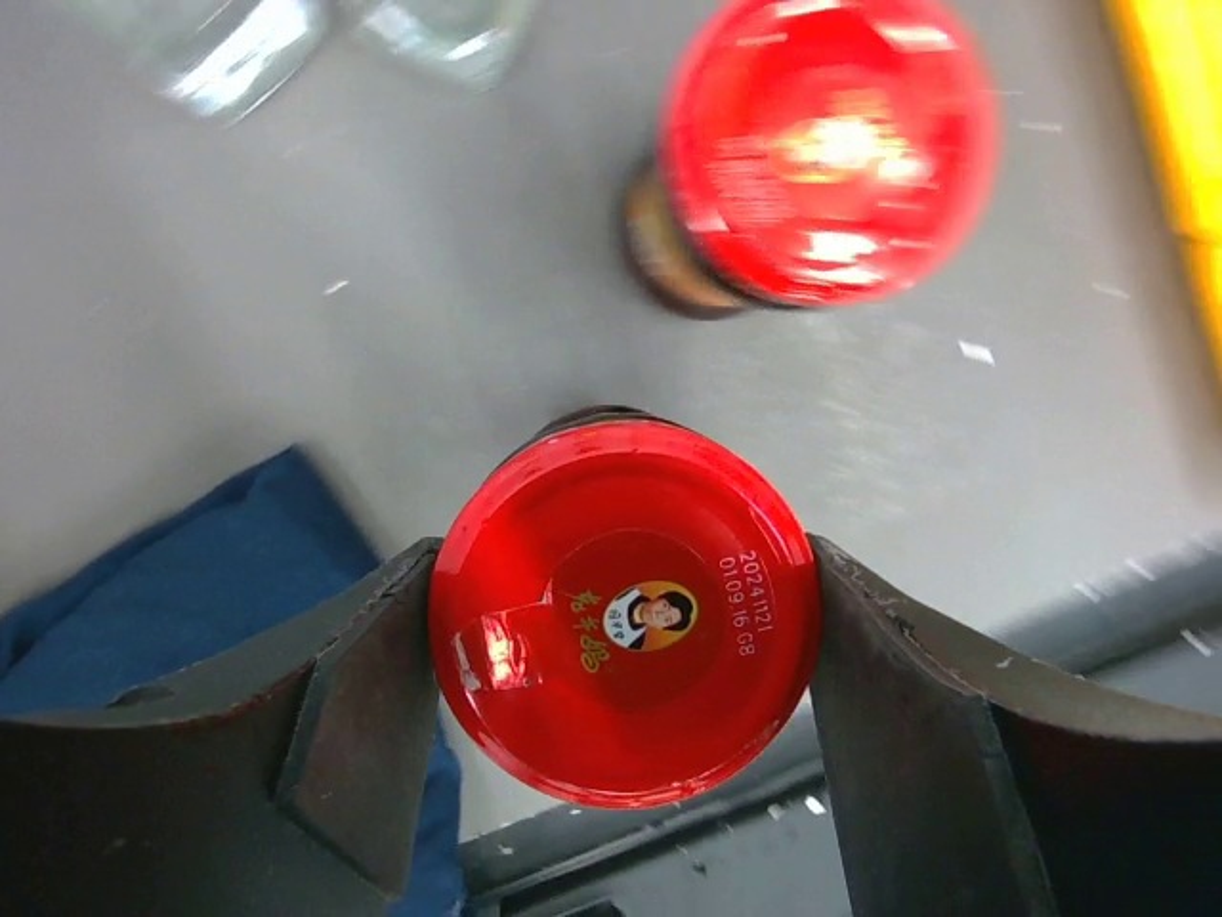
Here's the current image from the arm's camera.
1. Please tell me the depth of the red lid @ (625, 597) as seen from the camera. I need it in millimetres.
~119 mm
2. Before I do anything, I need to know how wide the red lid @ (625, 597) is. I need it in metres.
~0.062 m
